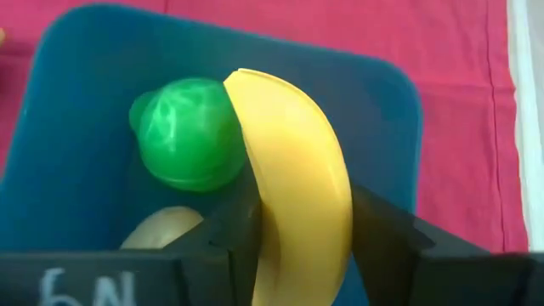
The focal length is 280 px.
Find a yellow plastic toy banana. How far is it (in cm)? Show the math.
Position in the image: (290, 137)
Edge pixels: (259, 190), (347, 179)
Size in pixels = √((347 − 259)² + (190 − 179)²) = 89 px
Physical size ≈ 2.9 cm
Distance = focal length × physical size / size in pixels = 280 × 2.9 / 89 = 9.1 cm
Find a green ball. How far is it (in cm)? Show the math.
Position in the image: (182, 116)
Edge pixels: (170, 83), (208, 190)
Size in pixels = √((208 − 170)² + (190 − 83)²) = 114 px
Physical size ≈ 4.9 cm
Distance = focal length × physical size / size in pixels = 280 × 4.9 / 114 = 12.0 cm
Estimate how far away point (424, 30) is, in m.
0.175
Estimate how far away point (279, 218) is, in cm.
9.0
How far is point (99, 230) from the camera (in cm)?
12.4
